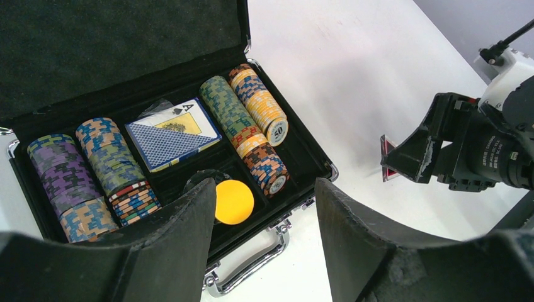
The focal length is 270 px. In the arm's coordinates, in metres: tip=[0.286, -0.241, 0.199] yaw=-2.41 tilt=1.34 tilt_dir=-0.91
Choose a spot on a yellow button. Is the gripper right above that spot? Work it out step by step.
Yellow button: pixel (234, 207)
Spot straight below the gripper: (226, 232)
Gap right in the picture ≈ 0.006 m
Gap up in the picture ≈ 0.028 m
Picture right, in the arm's axes = (cos(yaw), sin(yaw)) = (cos(-2.41), sin(-2.41)) = (-0.744, -0.668)
Picture up, in the arm's axes = (-sin(yaw), cos(yaw)) = (0.668, -0.744)
Move = gap right × picture right + gap up × picture up = 0.006 × (-0.744, -0.668) + 0.028 × (0.668, -0.744) = (0.014, -0.025) m
Target = tip + move = (0.286, -0.241) + (0.014, -0.025) = (0.300, -0.266) m
Distance to move = √(0.014² + (-0.025)²) = 0.029 m
Lined up (within 0.02 m)? 0.029 ≥ 0.02, so no
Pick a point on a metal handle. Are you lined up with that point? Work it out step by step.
Metal handle: pixel (219, 289)
Spot straight below the gripper: (226, 232)
Gap right in the picture ≈ -0.002 m
Gap up in the picture ≈ -0.055 m
Picture right, in the arm's axes = (cos(yaw), sin(yaw)) = (cos(-2.41), sin(-2.41)) = (-0.744, -0.668)
Picture up, in the arm's axes = (-sin(yaw), cos(yaw)) = (0.668, -0.744)
Move = gap right × picture right + gap up × picture up = -0.002 × (-0.744, -0.668) + (-0.055) × (0.668, -0.744) = (-0.035, 0.042) m
Target = tip + move = (0.286, -0.241) + (-0.035, 0.042) = (0.251, -0.199) m
Distance to move = √((-0.035)² + 0.042²) = 0.055 m
Lined up (within 0.02 m)? 0.055 ≥ 0.02, so no
